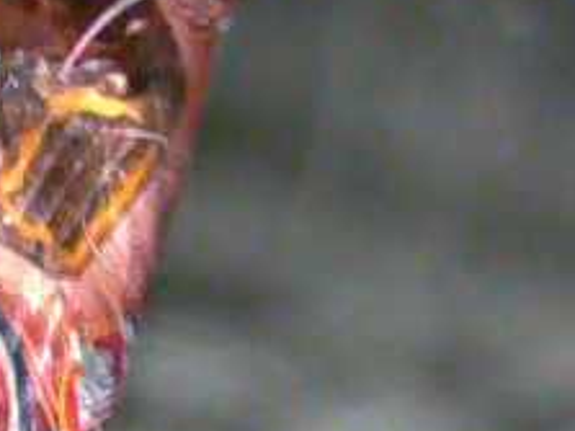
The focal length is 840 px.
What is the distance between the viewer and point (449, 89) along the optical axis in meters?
0.12

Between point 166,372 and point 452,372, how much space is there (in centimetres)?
4.4

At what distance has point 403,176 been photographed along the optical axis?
0.408ft

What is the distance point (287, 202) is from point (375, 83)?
0.067ft

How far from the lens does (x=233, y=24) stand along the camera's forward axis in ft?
0.38

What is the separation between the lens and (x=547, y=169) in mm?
124

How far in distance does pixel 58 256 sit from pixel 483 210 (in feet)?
0.20

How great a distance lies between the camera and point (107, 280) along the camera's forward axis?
110 mm

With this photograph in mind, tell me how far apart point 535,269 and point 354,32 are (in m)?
0.04

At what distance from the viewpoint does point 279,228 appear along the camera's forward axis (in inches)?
5.01

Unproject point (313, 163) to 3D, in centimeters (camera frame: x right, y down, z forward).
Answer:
(0.3, -0.7, 12.3)

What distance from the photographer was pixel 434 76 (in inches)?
4.68

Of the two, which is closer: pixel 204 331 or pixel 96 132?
pixel 96 132

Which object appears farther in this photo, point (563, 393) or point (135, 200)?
point (563, 393)

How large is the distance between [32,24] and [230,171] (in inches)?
1.54

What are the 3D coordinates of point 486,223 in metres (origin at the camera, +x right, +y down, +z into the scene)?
(0.027, 0.001, 0.127)

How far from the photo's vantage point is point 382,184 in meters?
0.12

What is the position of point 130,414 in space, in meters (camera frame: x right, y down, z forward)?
(-0.027, 0.034, 0.141)

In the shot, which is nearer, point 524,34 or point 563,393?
point 524,34

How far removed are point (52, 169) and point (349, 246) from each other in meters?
0.05

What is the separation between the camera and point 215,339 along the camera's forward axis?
0.442ft
